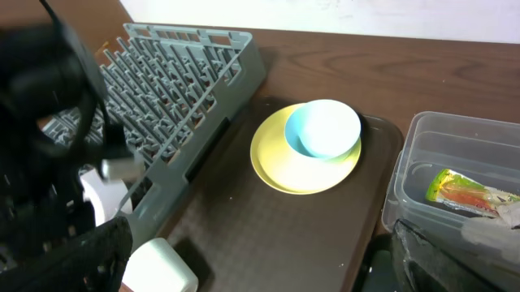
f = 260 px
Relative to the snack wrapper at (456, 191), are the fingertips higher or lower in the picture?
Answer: lower
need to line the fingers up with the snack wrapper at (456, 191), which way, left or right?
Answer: right
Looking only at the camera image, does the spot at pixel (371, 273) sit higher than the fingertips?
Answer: no
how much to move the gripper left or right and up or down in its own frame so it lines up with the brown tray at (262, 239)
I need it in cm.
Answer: right 0.6 cm / down 22.1 cm
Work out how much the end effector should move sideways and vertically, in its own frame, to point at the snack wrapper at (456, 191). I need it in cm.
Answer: right 25.3 cm / down 12.2 cm
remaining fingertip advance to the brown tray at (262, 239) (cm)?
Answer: roughly 22.7 cm
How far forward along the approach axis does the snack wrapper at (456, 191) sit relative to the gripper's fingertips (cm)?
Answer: roughly 21.0 cm
